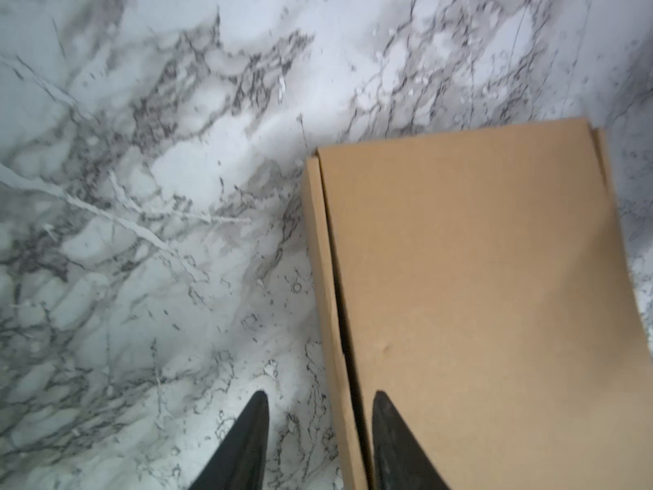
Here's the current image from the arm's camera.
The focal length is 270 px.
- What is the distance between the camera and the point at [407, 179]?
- The camera is 4.9 inches from the point at [407, 179].
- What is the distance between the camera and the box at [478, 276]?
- The camera is 4.9 inches from the box at [478, 276].
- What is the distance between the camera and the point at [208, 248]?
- The camera is 6.1 inches from the point at [208, 248].
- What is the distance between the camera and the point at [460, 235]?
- The camera is 4.9 inches from the point at [460, 235].
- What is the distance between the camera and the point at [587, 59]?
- The camera is 8.4 inches from the point at [587, 59].
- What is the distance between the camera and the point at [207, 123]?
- The camera is 6.3 inches from the point at [207, 123].
